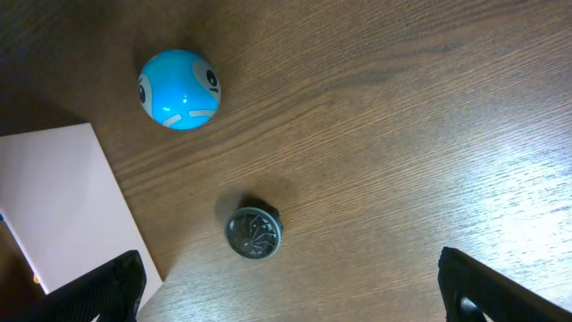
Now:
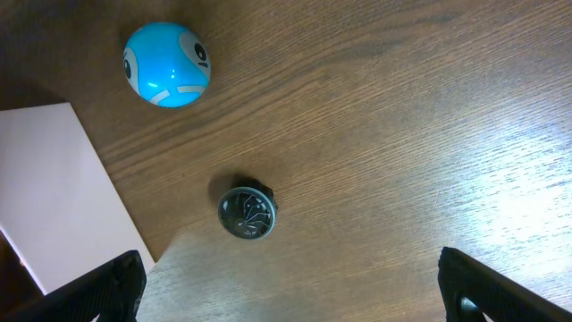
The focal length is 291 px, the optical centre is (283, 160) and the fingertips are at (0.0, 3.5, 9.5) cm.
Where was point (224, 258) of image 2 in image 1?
[229, 277]
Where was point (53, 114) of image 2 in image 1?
[71, 133]
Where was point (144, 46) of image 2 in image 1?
[159, 72]
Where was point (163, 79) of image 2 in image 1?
[175, 104]
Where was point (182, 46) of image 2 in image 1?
[195, 72]
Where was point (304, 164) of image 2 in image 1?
[310, 185]
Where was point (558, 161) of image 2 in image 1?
[560, 186]
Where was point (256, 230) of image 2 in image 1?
[262, 250]
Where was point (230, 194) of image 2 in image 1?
[236, 214]
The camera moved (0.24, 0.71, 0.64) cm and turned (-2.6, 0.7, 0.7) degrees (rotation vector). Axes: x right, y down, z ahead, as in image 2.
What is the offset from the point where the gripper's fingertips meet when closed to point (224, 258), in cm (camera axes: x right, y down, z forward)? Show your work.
In image 1: (229, 277)
Lens distortion: small
Corrected for the turn = (229, 277) rotated by (2.6, -0.7, -0.7) degrees = (228, 263)
Disparity in y = 263 − 258 = 5 px, too small to triangulate
Depth by eye ≈ 30.3 cm
Right of the camera = (x − centre x) × depth / focal length = (224 − 283) × 30.3 / 291 = -6.1 cm
Down from the camera = (y − centre y) × depth / focal length = (258 − 160) × 30.3 / 291 = 10.2 cm
Offset = (right, down, depth) − fingertips = (-6.1, 10.2, 30.3) − (0.0, 3.5, 9.5) = (-6.1, 6.7, 20.8) cm
Between the fingers? no
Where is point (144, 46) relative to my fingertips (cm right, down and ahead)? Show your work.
In image 1: (159, 72)
Lens distortion: small, but the point shifts too little to triangulate reliably
Depth by eye ≈ 19.2 cm
Right of the camera ≈ -9.3 cm
Down from the camera ≈ -7.6 cm
Offset = (right, down, depth) − fingertips = (-9.3, -7.6, 19.2) − (0.0, 3.5, 9.5) = (-9.3, -11.1, 9.7) cm
Between the fingers? no
